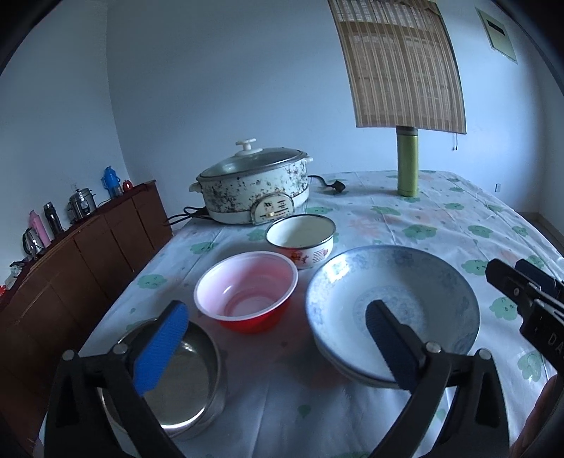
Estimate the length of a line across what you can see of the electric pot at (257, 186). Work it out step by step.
True size ≈ 25.5 cm
Edge pixels: (215, 220), (296, 150)
Size in the image = √((296 - 215)² + (220 - 150)²) = 107 px
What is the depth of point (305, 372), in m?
0.174
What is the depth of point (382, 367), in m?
0.135
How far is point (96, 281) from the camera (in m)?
1.340
